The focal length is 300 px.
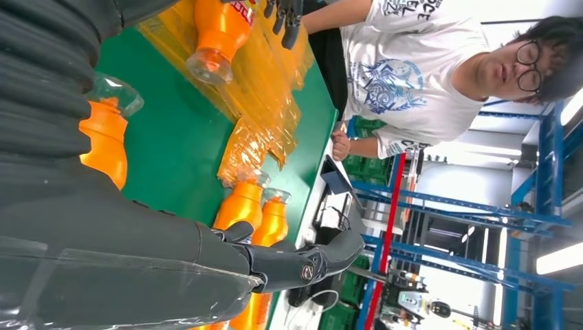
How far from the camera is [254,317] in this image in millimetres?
562

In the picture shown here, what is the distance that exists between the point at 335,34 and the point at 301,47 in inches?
9.98

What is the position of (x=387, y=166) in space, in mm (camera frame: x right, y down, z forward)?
(906, -25, 2765)

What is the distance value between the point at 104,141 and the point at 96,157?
0.02 m

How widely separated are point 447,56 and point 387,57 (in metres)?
0.17

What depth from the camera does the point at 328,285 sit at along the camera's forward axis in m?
0.92

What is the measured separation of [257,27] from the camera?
53.6cm

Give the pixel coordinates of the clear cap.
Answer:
(109, 89)

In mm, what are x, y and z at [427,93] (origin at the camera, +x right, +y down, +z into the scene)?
(424, -231, 908)

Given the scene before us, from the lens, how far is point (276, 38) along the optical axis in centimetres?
60.0

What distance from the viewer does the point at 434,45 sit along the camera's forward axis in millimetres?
840

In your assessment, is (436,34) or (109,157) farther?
(436,34)

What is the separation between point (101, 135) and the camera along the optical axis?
265 mm

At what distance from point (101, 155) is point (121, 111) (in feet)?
0.15

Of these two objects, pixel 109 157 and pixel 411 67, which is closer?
pixel 109 157

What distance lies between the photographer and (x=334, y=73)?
93.7cm

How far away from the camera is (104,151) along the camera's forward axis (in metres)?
0.27
